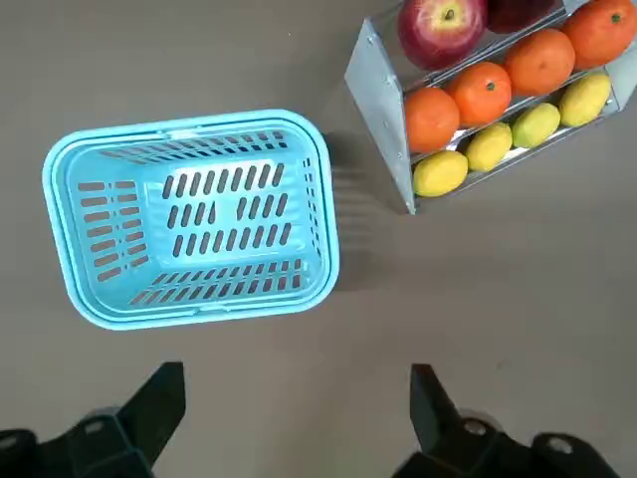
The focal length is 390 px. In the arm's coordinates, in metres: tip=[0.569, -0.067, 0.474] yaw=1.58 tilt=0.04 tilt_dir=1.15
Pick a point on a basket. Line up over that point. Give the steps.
Basket: at (194, 317)
Spot straight below the gripper: (309, 235)
Error right in the picture ≈ -0.135 m
Error up in the picture ≈ -0.076 m
Picture right, in the arm's axes = (cos(yaw), sin(yaw)) = (cos(1.58), sin(1.58)) = (-0.009, 1.000)
Picture up, in the arm's axes = (-sin(yaw), cos(yaw)) = (-1.000, -0.009)
Move = error right · picture right + error up · picture up = -0.135 · (-0.009, 1.000) + (-0.076) · (-1.000, -0.009) = (0.077, -0.134) m
Goal = tip + move = (0.569, -0.067) + (0.077, -0.134) = (0.646, -0.201) m
Distance to move = √(0.077² + (-0.134)²) = 0.155 m
Lined up before the move (within 0.02 m)? 0.155 ≥ 0.02, so no
